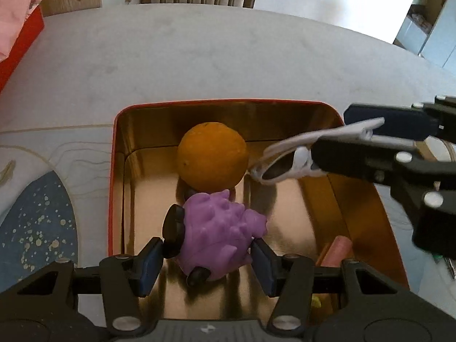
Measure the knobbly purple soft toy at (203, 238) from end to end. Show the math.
Actual size ≈ 5.5 cm
Endpoints: (168, 257), (255, 211)
Size in pixels = sqrt((255 - 168)^2 + (257 - 211)^2) = 98 px
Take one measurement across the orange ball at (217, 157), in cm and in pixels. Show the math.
Actual size ≈ 5.1 cm
Endpoints: (177, 157), (248, 157)
Size in pixels = 248 - 177 = 71 px
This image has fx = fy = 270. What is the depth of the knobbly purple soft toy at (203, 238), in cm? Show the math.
Distance from the camera = focal length * actual size / size in pixels = 270 * 5.5 / 98 = 15.2 cm
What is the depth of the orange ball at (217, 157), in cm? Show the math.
Distance from the camera = focal length * actual size / size in pixels = 270 * 5.1 / 71 = 19.4 cm
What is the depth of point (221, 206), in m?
0.149
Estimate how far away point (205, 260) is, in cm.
13.8
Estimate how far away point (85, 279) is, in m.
0.088
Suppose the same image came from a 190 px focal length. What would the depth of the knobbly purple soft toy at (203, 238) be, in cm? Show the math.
Distance from the camera = focal length * actual size / size in pixels = 190 * 5.5 / 98 = 10.7 cm
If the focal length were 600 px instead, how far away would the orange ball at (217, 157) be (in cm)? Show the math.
Distance from the camera = focal length * actual size / size in pixels = 600 * 5.1 / 71 = 43.1 cm
